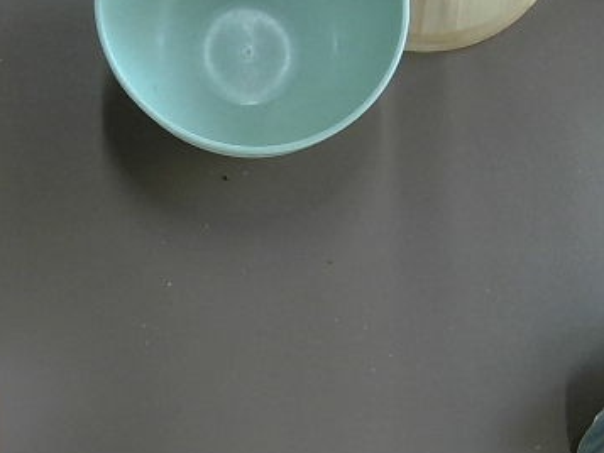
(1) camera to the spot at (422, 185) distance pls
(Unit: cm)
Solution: It's 39.2 cm away.
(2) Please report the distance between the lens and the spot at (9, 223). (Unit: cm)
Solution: Approximately 36.5 cm.
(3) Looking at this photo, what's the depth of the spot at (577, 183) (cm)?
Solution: About 40.0 cm from the camera.
